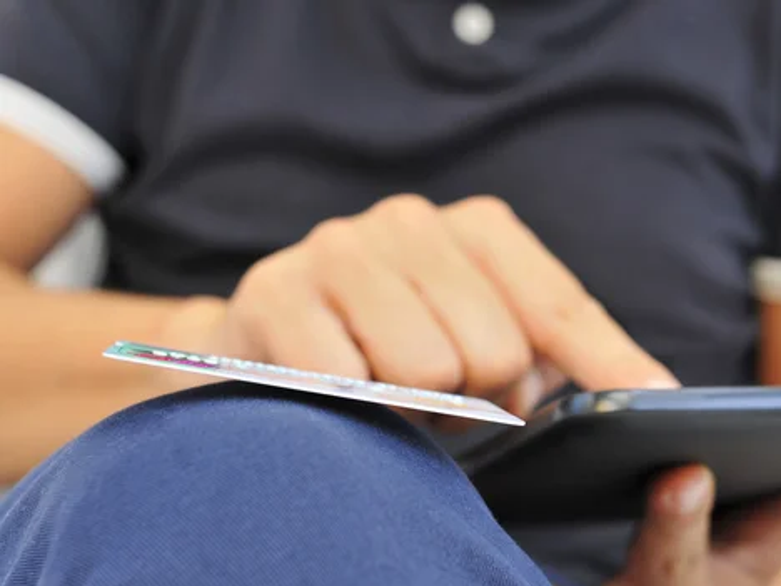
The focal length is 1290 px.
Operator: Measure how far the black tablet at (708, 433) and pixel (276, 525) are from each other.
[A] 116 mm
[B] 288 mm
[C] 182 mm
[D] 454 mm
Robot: A
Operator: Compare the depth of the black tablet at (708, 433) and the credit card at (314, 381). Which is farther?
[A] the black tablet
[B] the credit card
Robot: A
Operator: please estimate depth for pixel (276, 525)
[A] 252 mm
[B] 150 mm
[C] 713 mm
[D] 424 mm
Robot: A
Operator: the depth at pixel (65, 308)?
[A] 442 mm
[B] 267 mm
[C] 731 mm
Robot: A
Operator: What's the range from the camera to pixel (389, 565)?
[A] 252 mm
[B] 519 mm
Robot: A
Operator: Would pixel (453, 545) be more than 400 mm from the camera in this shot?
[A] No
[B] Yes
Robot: A
